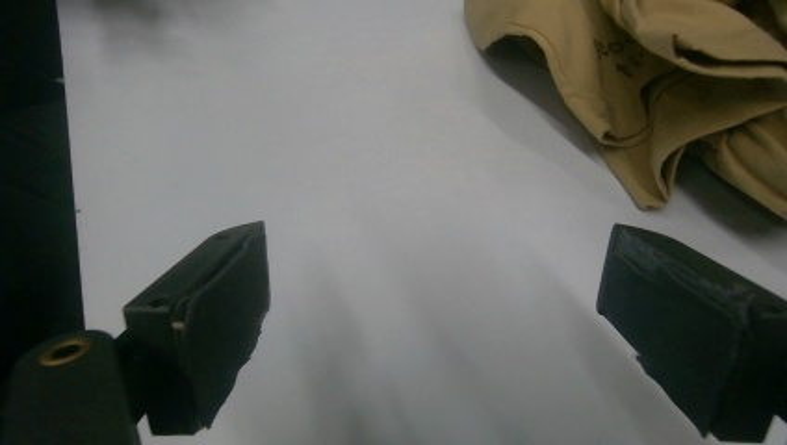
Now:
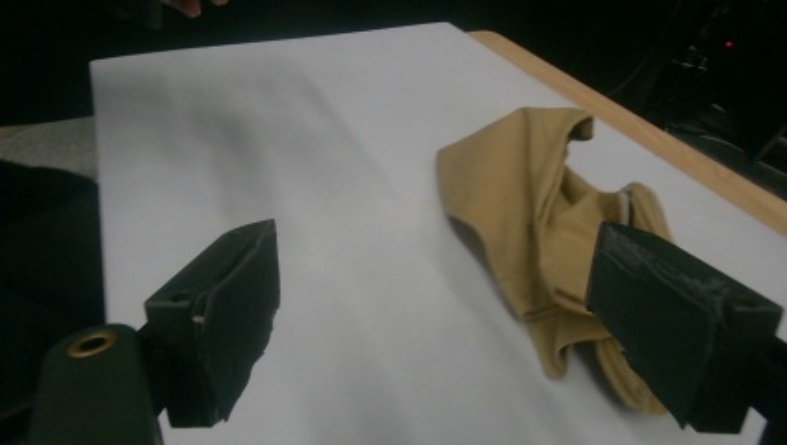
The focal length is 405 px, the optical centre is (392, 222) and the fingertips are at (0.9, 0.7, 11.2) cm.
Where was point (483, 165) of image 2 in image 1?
out of view
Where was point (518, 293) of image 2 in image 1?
[593, 111]
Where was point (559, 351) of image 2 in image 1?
[661, 167]
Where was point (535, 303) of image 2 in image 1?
[614, 127]
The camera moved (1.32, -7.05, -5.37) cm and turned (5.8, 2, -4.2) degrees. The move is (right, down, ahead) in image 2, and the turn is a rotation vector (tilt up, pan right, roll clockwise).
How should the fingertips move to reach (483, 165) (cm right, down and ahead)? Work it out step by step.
Same point in image 1: out of view, so can't triangulate
Depth: about 30.6 cm
Right of the camera = (x - centre x) * depth / focal length = (483 - 392) * 30.6 / 405 = 6.9 cm
Down from the camera = (y - centre y) * depth / focal length = (165 - 222) * 30.6 / 405 = -4.3 cm
From the fingertips = (right, down, depth) - fingertips = (6.9, -4.3, 30.6) - (0.9, 0.7, 11.2) = (6.0, -5.0, 19.4) cm
Would the fingertips close on that exact spot? no
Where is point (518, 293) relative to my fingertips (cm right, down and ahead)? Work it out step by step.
Same point in image 1: (593, 111)
Lens distortion: small
Corrected for the turn = (593, 111) rotated by (-5.8, -2, 4.2) degrees = (578, 169)
Shift in y = 169 - 293 = -124 px
Pixels from centre = 169 - 222 = -53 px
Depth = (focal length * move down - pixels from centre * move ahead) / shift = (405 * (-7.05) - (-53) * (-5.37)) / (-124) = (-2855.25 - 284.61) / (-124) = -3139.86 / (-124) = 25.3 cm
Right of the camera = (x - centre x) * depth / focal length = (518 - 392) * 25.3 / 405 = 7.9 cm
Down from the camera = (y - centre y) * depth / focal length = (293 - 222) * 25.3 / 405 = 4.4 cm
From the fingertips = (right, down, depth) - fingertips = (7.9, 4.4, 25.3) - (0.9, 0.7, 11.2) = (7.0, 3.7, 14.1) cm
Would the fingertips close on that exact spot? no
